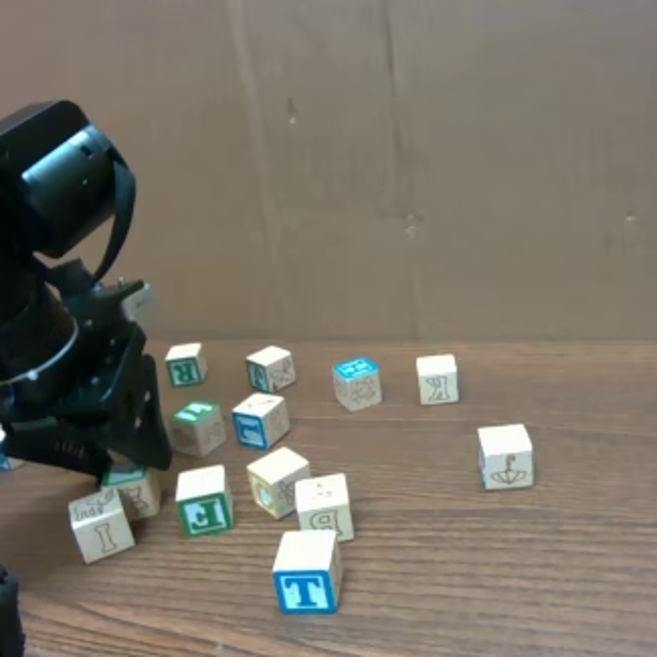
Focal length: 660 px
Q1. How far forward of the tool tip is the pale cube located at (502, 441), along the tool axis, in centimetres? Round it.
A1. 28cm

Q2. Q: lateral offset of the pale cube located at (502, 441) from the end effector's fingertips. Use centimetres. Round it.
A2. Right by 8cm

